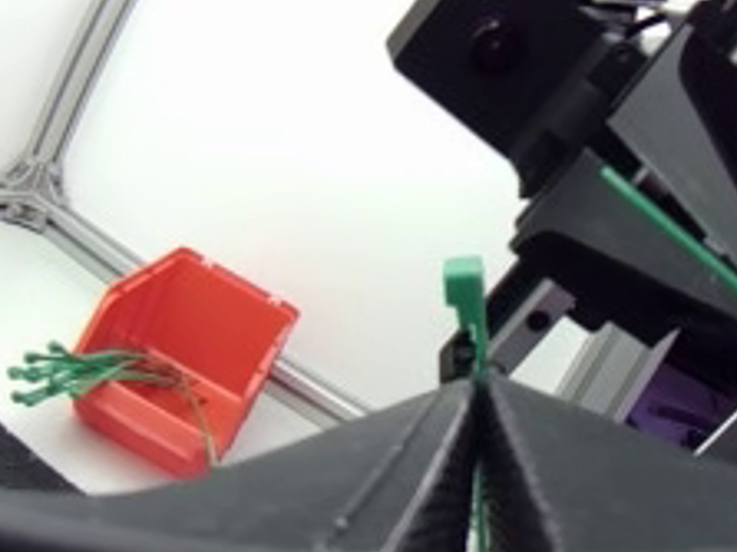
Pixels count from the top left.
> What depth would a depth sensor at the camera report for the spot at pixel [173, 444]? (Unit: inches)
22.1 in from the camera.
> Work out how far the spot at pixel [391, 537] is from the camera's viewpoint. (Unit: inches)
2.0 in.
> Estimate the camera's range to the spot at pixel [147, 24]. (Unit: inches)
Maybe 34.5 in.
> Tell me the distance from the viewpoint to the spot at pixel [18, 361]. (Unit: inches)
Depth: 25.0 in.
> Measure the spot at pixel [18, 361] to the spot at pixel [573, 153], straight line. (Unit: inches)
Roughly 23.6 in in a straight line.
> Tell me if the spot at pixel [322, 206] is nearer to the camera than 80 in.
yep
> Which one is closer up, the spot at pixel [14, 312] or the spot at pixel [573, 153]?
The spot at pixel [573, 153] sits closer.
